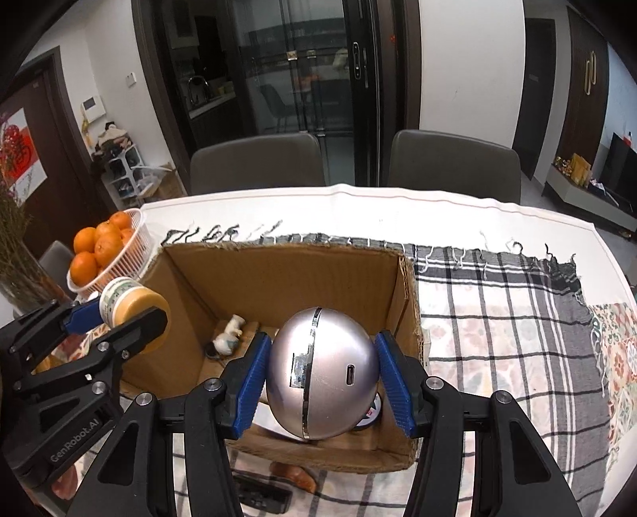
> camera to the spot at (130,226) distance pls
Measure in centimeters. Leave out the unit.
46.3
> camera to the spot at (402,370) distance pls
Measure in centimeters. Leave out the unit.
8.3
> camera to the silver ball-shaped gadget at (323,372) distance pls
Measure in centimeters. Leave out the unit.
9.3
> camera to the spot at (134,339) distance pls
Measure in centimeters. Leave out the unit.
9.5
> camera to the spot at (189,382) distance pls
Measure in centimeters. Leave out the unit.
24.6
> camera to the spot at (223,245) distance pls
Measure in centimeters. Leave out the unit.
20.0
